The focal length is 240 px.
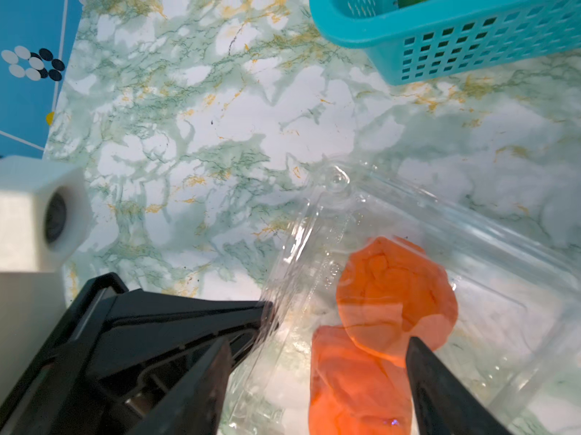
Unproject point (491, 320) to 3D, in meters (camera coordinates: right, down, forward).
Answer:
(0.153, 0.074, 0.175)

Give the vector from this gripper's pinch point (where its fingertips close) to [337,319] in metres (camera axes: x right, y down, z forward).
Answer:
(0.034, 0.037, 0.123)

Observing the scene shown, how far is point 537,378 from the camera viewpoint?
0.528ft

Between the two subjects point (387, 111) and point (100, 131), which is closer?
point (387, 111)

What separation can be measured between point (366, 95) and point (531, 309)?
212 millimetres

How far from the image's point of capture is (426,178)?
0.20m

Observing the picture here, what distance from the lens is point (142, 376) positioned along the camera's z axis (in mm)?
120

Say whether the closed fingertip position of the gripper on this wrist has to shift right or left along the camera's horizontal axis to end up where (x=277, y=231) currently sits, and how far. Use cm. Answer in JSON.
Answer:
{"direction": "left", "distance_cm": 2.1}

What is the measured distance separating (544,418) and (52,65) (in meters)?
0.73

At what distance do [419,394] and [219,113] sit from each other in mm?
304

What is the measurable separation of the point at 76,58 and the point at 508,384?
0.67 metres

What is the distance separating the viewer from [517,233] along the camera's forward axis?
17.4 centimetres

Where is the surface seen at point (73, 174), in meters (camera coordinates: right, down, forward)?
(-0.079, -0.015, 0.095)

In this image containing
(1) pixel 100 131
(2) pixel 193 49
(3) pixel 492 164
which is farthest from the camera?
(1) pixel 100 131

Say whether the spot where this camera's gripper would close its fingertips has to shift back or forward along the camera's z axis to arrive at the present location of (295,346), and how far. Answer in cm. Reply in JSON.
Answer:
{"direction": "forward", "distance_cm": 13.6}

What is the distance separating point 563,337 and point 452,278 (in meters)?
0.08

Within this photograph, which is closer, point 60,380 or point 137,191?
point 60,380

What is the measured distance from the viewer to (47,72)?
43.4 centimetres

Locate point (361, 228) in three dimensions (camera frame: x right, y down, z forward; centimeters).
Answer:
(6.6, 1.0, 21.9)

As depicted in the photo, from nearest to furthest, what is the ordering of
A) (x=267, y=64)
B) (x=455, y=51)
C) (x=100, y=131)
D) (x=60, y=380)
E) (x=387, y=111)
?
(x=60, y=380), (x=455, y=51), (x=387, y=111), (x=267, y=64), (x=100, y=131)

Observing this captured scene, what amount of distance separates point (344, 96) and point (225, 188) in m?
0.16

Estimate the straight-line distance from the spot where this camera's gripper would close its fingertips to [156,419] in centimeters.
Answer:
5.3

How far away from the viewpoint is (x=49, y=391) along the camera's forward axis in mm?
102

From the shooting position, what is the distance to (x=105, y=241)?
348 millimetres

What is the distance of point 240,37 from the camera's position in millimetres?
296

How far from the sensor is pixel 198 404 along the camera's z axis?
77mm

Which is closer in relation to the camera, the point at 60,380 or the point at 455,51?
the point at 60,380
